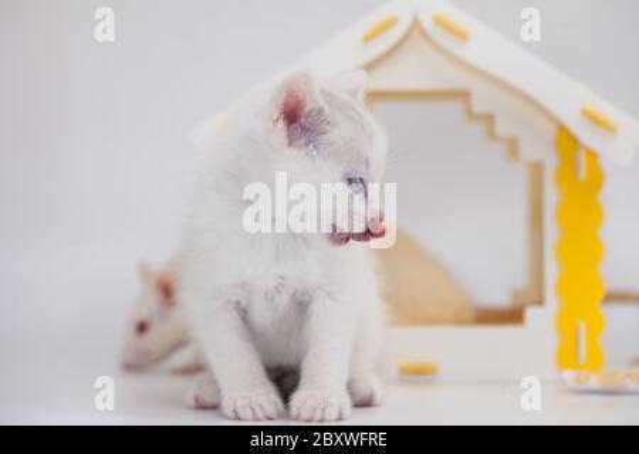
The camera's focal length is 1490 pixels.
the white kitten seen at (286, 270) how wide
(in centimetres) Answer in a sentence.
Edge to edge, the white kitten seen at (286, 270) spans 9.3 cm.
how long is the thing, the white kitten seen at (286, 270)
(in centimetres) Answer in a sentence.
Measured along its longest side, the white kitten seen at (286, 270) is about 17.0 cm.
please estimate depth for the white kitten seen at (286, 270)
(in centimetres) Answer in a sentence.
Along the camera's viewing axis, the white kitten seen at (286, 270) is 73.0 cm out.
